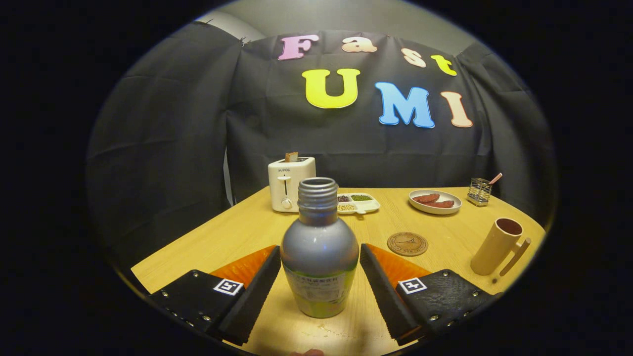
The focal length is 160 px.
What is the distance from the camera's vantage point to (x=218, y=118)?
66.5 centimetres

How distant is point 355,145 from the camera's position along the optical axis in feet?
2.41

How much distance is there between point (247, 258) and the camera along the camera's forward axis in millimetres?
112

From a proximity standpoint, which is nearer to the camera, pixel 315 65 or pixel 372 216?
pixel 372 216

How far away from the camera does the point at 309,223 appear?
109 mm

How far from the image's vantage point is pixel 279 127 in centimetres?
73.9

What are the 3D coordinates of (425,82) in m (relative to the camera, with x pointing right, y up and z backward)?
(0.609, 0.688, -0.614)

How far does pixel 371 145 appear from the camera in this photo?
0.73 meters

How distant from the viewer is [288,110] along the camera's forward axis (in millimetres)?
714

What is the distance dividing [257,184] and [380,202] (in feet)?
2.06

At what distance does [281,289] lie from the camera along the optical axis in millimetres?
176

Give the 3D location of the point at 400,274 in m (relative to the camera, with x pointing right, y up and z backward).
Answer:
(0.056, -0.073, -0.088)

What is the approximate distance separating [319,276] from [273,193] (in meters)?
0.34

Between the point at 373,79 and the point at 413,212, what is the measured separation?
30.23 inches

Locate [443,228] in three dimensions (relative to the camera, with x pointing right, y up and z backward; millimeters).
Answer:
(280, -117, -283)

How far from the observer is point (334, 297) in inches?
4.31

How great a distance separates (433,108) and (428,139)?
0.23m

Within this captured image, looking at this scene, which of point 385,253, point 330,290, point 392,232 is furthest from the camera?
point 392,232

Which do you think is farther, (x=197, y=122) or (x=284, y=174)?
(x=197, y=122)

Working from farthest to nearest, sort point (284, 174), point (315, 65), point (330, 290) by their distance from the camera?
point (315, 65) → point (284, 174) → point (330, 290)

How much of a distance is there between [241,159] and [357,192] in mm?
621

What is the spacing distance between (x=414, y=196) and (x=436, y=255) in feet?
1.11

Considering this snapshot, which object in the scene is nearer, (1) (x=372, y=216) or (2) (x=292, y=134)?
(1) (x=372, y=216)
